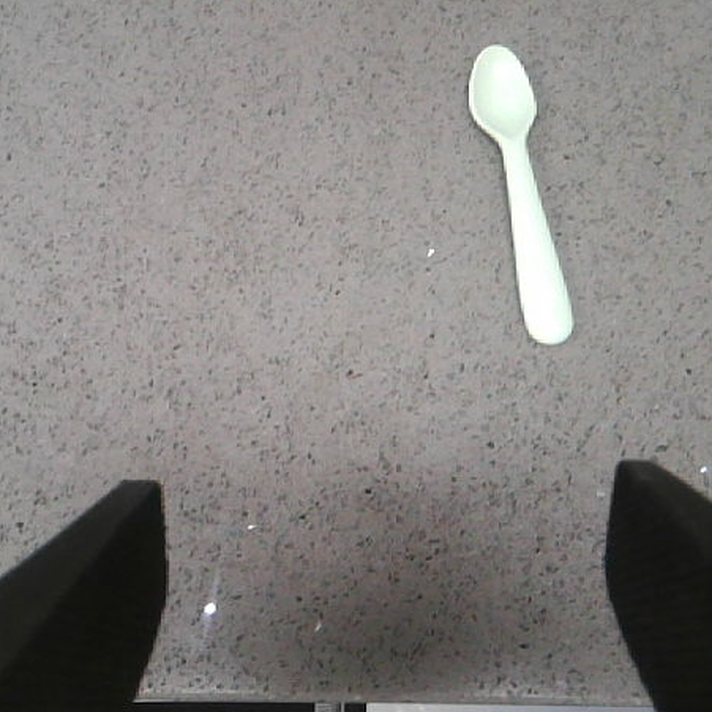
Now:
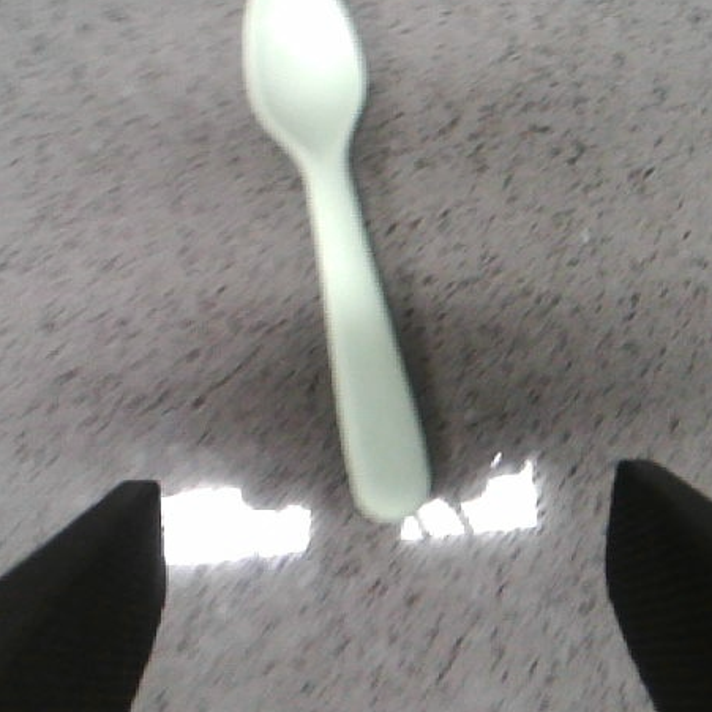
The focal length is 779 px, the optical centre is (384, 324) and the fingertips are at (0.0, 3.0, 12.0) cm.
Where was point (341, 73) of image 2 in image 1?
[524, 103]
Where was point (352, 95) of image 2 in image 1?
[530, 115]
